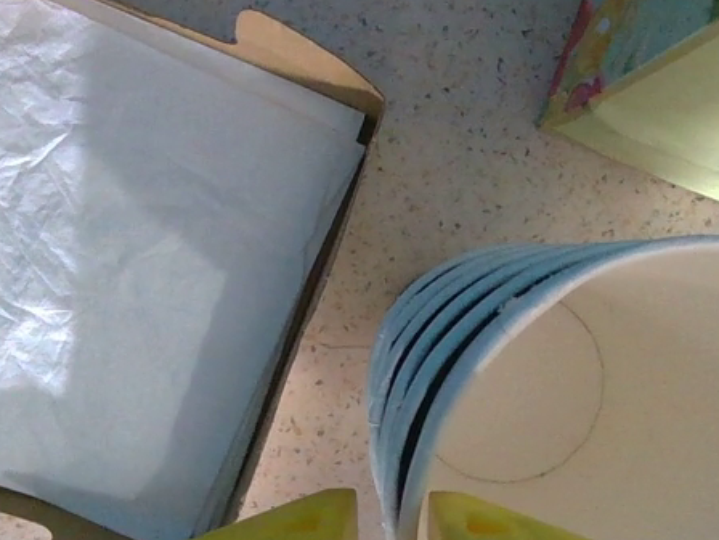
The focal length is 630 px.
<question>How far into the scene is the spot at pixel [84, 319], counting from the camera in millimeters?</question>
<answer>267 mm from the camera.</answer>
<question>Distance between the spot at pixel [474, 69] and the spot at pixel [347, 511] please
I need it in millimeters.</question>
<answer>Roughly 238 mm.</answer>
<question>Say the depth of the top cup located at [673, 439]. I need it in millimeters.</question>
<answer>148 mm or so.</answer>
<question>Report the depth value at the spot at pixel [230, 399]. I need it in millimeters.</question>
<answer>Around 272 mm.</answer>
<question>What's the z-distance of the spot at pixel [347, 511] from the camera in millimeters?</question>
<answer>Estimated at 80 mm.</answer>
<question>How far is the spot at pixel [474, 69] from where the picture was taken in millimeters?</question>
<answer>It's about 278 mm away.</answer>
